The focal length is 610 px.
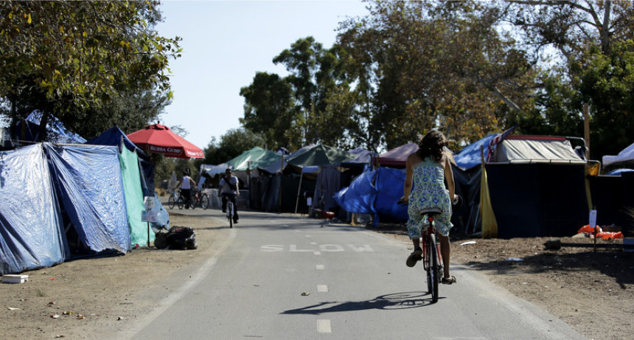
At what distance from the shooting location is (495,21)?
93.1 ft

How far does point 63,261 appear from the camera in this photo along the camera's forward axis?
10328 millimetres

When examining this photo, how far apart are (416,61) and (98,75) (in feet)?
71.8

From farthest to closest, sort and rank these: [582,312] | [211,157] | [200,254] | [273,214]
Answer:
[211,157] → [273,214] → [200,254] → [582,312]

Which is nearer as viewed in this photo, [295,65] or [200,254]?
[200,254]

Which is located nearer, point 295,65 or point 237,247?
point 237,247

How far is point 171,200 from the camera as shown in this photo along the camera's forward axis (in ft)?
111

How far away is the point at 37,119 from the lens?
56.8 ft

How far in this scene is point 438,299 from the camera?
7258mm

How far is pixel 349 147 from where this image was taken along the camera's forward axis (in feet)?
147

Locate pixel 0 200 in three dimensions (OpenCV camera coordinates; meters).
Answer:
(-4.59, 0.44, 8.80)

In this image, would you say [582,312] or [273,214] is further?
[273,214]

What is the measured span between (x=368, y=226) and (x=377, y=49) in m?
17.3

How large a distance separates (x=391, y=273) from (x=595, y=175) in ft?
28.7

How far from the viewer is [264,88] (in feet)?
200

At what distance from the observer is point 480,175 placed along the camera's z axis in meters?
16.2

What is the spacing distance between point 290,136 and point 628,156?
3996cm

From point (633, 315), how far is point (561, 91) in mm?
17536

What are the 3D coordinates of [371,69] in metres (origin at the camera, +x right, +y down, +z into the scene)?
(3.76, -6.96, 42.09)

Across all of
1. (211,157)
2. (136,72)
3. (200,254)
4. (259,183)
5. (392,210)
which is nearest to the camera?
(136,72)

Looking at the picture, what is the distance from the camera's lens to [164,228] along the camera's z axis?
16.8 m

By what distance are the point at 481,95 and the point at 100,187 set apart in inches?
982

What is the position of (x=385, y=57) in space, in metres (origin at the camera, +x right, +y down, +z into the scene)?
(4.12, -6.77, 36.62)
